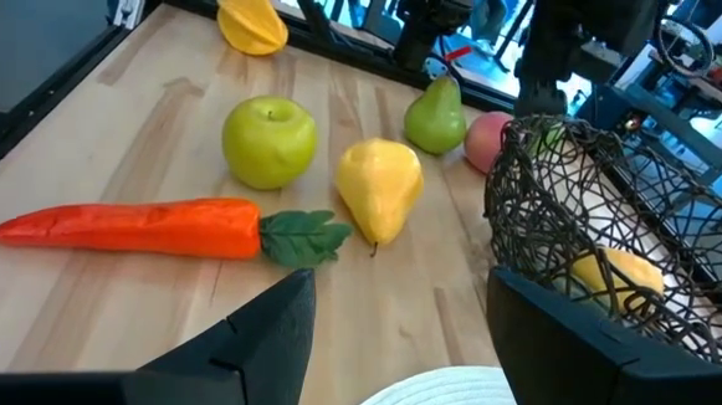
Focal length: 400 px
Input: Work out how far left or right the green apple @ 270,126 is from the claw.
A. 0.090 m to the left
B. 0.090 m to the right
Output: A
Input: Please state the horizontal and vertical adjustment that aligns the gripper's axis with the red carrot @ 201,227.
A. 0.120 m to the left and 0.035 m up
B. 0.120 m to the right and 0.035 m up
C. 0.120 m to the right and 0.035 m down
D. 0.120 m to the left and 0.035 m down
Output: D
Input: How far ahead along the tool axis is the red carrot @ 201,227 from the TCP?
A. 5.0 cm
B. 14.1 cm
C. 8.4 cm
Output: B
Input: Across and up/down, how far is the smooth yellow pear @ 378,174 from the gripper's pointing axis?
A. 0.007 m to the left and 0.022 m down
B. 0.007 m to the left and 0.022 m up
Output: A
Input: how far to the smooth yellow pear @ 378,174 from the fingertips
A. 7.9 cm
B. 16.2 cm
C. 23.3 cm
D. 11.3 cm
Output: C
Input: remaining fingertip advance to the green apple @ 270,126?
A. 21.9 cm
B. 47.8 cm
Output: A
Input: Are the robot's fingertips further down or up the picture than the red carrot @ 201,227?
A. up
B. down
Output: B
